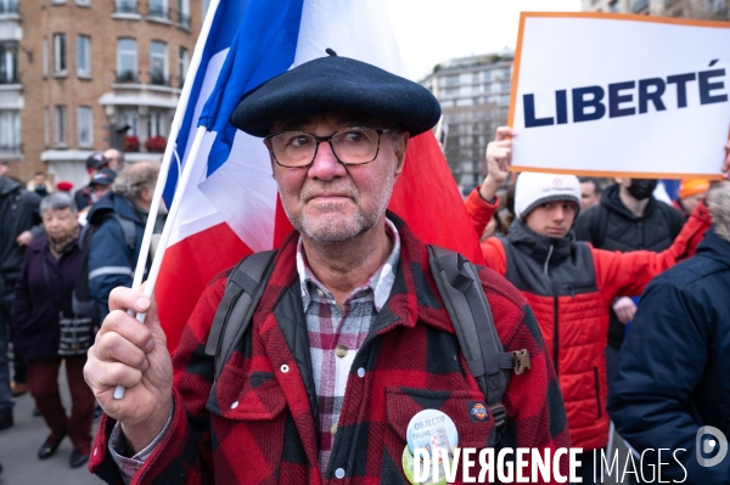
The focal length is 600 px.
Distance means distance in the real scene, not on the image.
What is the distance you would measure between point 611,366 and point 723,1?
12.3 m

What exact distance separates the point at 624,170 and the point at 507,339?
1621 millimetres

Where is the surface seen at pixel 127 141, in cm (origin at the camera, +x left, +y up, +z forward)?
(1173, 498, 2966)

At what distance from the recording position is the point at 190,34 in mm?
33094

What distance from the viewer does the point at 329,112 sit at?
1.67 meters

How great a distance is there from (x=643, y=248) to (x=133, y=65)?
102ft

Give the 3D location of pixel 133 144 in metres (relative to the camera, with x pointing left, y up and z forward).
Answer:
(11.45, 4.87, 29.72)

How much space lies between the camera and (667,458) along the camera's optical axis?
2143 mm

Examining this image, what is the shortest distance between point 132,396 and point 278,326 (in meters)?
0.42

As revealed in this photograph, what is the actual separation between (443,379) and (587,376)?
1633 millimetres

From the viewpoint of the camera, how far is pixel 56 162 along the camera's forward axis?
29.7 metres

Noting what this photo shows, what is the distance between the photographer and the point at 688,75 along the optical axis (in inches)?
115

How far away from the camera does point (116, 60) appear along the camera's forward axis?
99.5ft

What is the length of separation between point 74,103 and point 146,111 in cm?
333

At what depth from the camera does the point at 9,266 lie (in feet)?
19.9

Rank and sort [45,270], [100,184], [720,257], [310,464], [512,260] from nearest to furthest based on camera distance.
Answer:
[310,464] → [720,257] → [512,260] → [45,270] → [100,184]

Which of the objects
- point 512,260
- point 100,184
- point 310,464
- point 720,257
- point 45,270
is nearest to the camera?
point 310,464

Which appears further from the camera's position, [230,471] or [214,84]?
[214,84]

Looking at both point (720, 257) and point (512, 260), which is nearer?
point (720, 257)

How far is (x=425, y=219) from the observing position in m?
2.46

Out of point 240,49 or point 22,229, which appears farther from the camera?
point 22,229

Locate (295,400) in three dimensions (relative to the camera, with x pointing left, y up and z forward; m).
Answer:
(0.19, -0.42, 1.59)

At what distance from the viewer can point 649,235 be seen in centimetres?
453
